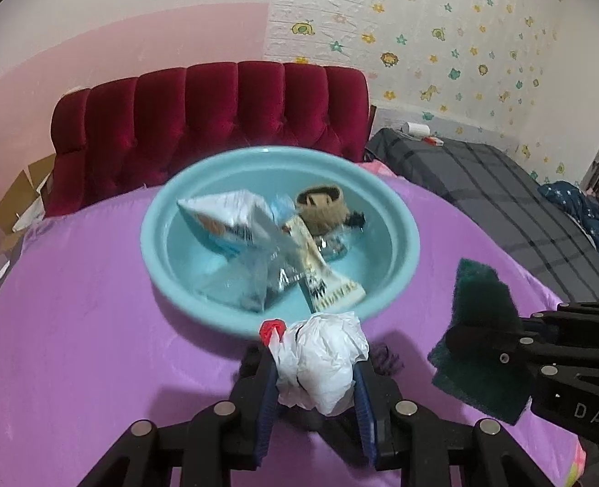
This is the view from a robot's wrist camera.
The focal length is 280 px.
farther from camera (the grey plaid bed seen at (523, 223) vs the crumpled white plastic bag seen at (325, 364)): The grey plaid bed
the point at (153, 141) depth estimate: 830 mm
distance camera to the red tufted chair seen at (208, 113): 864 mm
